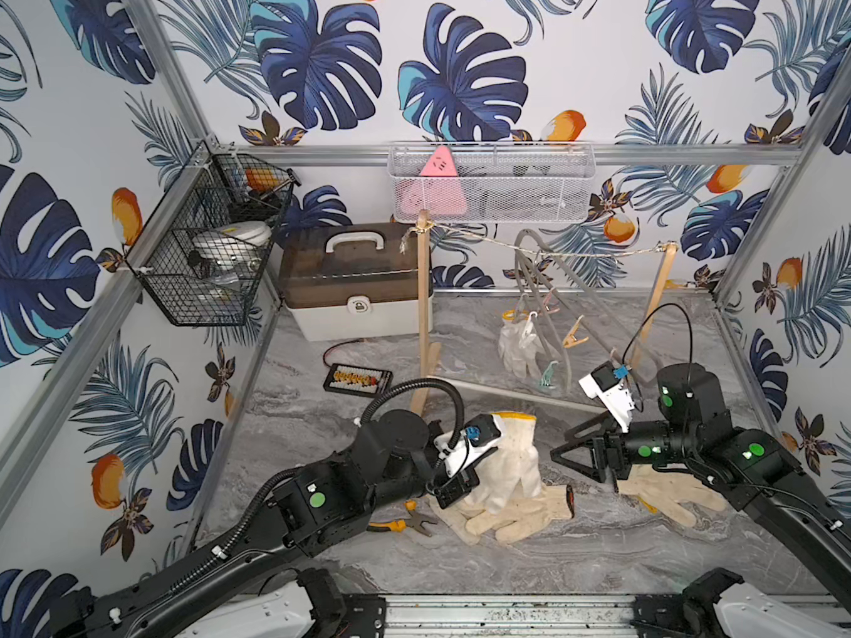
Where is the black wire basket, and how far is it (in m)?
(204, 257), 0.830 m
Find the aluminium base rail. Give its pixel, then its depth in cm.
(370, 628), 74.9 cm
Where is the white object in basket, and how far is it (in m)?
(234, 245), 0.816 m
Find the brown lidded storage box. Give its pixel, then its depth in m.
(343, 279), 0.973 m
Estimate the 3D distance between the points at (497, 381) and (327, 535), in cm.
63.4
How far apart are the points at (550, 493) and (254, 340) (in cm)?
81.3
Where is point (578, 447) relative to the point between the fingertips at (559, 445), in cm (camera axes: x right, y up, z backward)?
1.4, 1.0, 6.4
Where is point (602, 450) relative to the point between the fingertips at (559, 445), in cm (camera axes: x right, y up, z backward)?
3.9, 1.3, 9.0
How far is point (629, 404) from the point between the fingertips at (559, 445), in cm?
12.2
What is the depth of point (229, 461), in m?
0.952
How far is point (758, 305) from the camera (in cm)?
112.2
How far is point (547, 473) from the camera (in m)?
0.928
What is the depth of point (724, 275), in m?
1.214
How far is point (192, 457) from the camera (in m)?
0.926
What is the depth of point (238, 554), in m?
0.447
